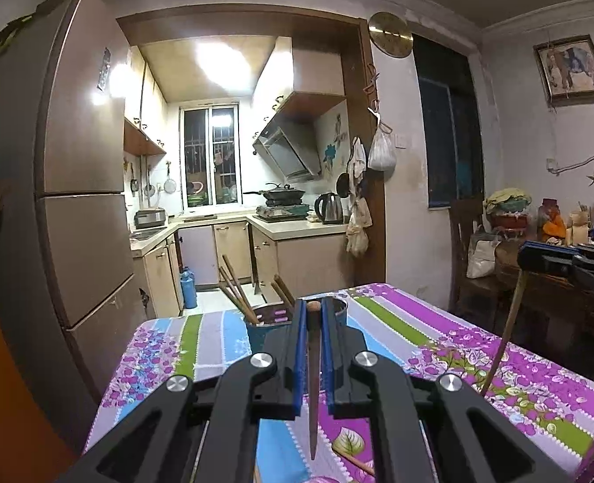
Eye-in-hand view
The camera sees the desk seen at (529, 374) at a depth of 28.6 centimeters.
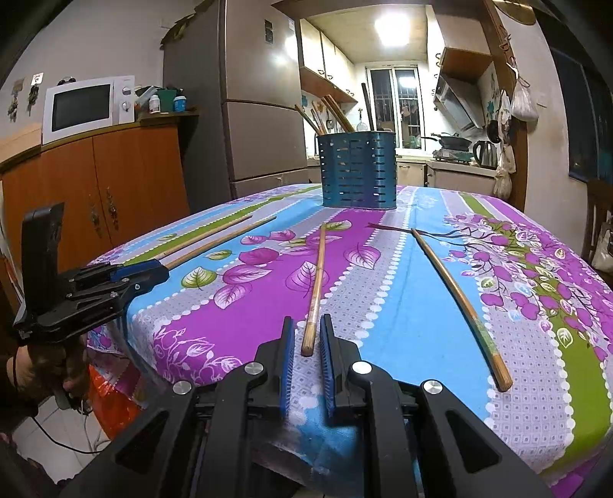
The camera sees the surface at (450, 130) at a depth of 236.0 centimeters.
